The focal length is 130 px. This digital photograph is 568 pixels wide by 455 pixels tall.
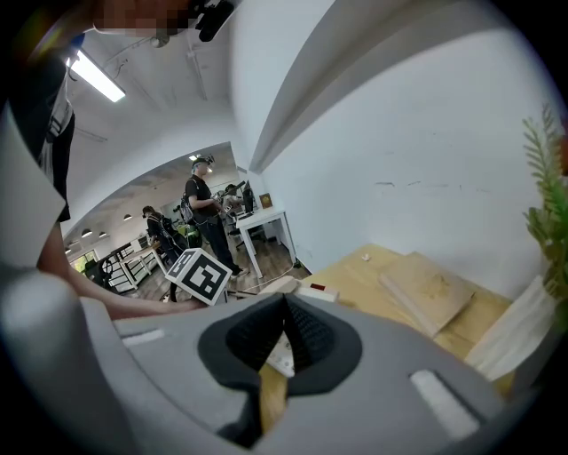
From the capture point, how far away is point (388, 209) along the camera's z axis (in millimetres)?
406

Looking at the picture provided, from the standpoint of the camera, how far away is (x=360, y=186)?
0.494 meters

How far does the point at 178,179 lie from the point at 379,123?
19.160ft

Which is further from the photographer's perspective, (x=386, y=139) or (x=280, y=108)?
(x=280, y=108)

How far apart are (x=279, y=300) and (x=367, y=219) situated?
1.833 ft

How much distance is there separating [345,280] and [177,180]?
231.97 inches

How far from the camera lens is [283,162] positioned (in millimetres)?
1181

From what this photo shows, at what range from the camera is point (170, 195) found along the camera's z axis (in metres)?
4.107

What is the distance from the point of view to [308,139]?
0.695m

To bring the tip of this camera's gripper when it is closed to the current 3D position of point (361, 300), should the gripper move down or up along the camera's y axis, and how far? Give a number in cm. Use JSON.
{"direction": "down", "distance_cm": 14.9}

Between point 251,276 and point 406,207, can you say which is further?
point 251,276

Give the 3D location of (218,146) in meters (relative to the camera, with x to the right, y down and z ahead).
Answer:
(-1.333, -1.650, 2.330)

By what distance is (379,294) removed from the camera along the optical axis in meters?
0.301

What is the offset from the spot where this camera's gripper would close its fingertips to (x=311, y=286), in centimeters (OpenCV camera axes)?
(7.8, 10.0, 21.6)

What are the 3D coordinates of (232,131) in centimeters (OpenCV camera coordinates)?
(-102.1, -191.7, 224.3)

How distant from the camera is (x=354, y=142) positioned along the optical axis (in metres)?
0.435

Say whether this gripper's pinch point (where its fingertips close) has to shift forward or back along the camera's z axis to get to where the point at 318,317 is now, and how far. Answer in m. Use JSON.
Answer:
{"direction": "back", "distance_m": 0.036}

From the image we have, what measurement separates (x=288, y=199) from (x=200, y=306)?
128.8 cm

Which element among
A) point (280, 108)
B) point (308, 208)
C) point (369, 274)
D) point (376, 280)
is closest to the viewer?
point (376, 280)

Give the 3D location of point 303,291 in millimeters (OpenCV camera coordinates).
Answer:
(50, 161, 316)

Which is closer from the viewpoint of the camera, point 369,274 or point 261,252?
point 369,274

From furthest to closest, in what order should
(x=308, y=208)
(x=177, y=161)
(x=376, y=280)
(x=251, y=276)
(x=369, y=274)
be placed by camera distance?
(x=177, y=161) > (x=251, y=276) > (x=308, y=208) > (x=369, y=274) > (x=376, y=280)

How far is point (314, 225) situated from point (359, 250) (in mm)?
529

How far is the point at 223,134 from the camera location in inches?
86.77

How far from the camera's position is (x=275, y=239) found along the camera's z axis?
2933 mm

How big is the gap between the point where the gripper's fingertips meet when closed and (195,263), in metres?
0.141

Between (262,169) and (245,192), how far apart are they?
0.742 metres
